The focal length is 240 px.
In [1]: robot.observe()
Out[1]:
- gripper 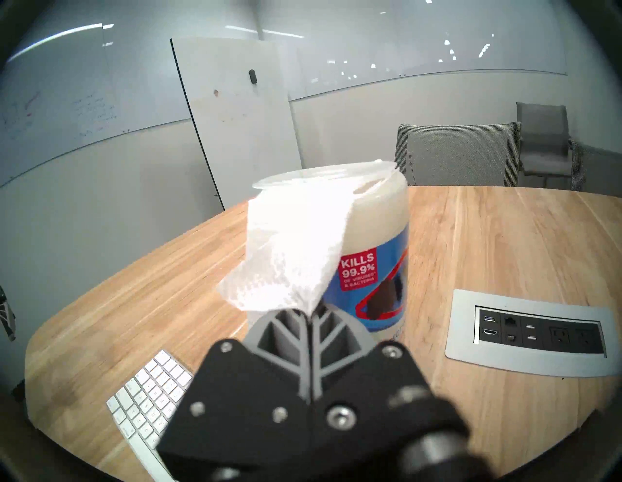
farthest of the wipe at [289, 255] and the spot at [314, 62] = the spot at [314, 62]
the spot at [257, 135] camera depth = 2.2 m
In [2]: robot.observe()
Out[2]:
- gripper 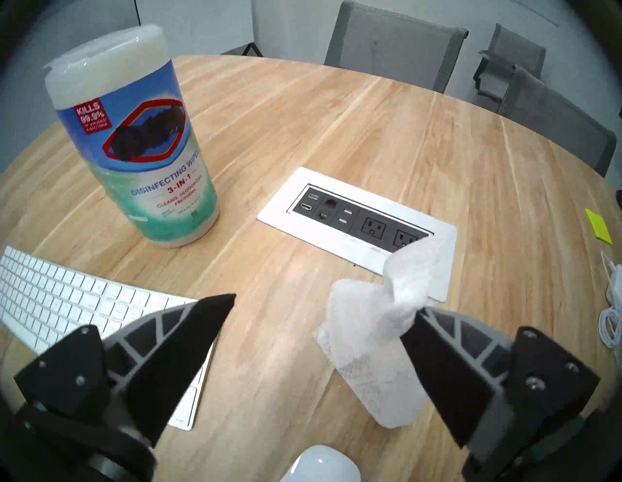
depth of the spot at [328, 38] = 1.9 m
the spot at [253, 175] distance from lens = 0.4 m
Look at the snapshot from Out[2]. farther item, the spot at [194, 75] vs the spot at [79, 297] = the spot at [194, 75]
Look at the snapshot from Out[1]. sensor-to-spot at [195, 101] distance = 1.6 m
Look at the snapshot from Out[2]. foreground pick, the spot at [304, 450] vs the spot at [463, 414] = the spot at [463, 414]
